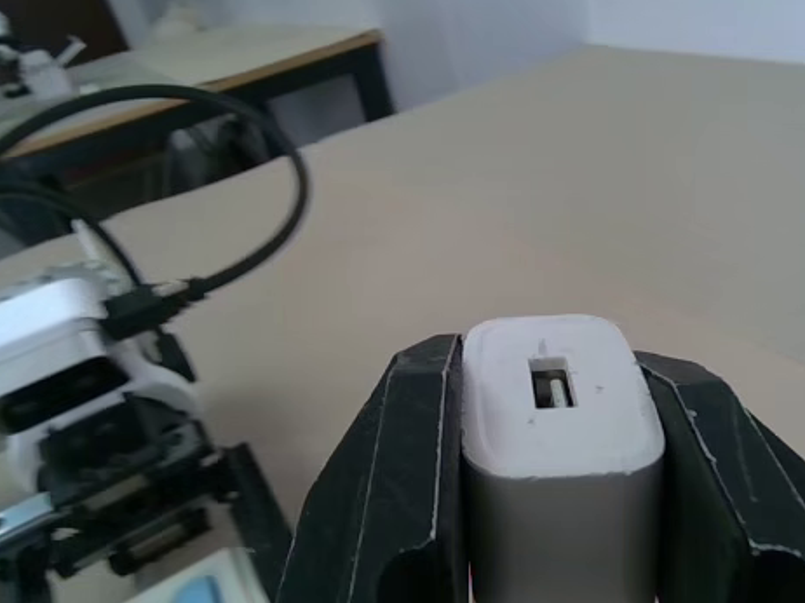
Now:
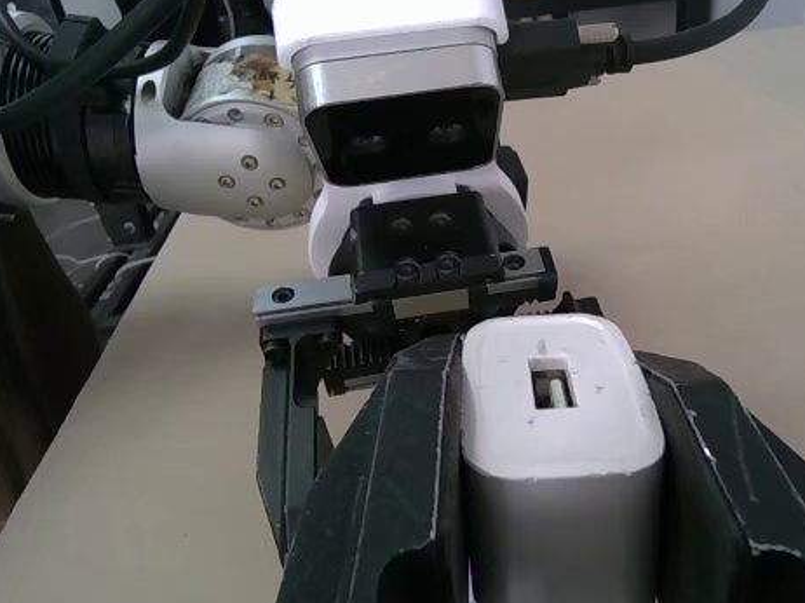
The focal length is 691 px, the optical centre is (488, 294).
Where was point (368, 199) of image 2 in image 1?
[51, 428]
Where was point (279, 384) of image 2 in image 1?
[8, 592]
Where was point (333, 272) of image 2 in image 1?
[38, 488]
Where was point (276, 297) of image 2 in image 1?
out of view
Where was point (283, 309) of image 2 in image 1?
out of view
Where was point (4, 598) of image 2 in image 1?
out of view
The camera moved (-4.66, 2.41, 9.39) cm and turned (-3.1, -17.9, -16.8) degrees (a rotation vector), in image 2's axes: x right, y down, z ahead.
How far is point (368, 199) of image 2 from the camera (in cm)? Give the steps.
In image 1: (51, 428)
Lens distortion: small
Without the rotation = (51, 428) rotated by (3.1, 17.9, 16.8) degrees = (298, 290)
Disparity in y = 290 − 199 = 91 px
Pixels from centre = 290 − 294 = -4 px
Depth = (focal length × move down − pixels from centre × move ahead) / disparity = (691 × 2.41 − (-4) × 9.39) / 91 = (1665.31 − (-37.56)) / 91 = 1702.87 / 91 = 18.7 cm
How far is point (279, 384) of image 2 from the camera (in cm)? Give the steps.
In image 1: (8, 592)
Lens distortion: too large to triangulate
Estimated depth ≈ 16.1 cm
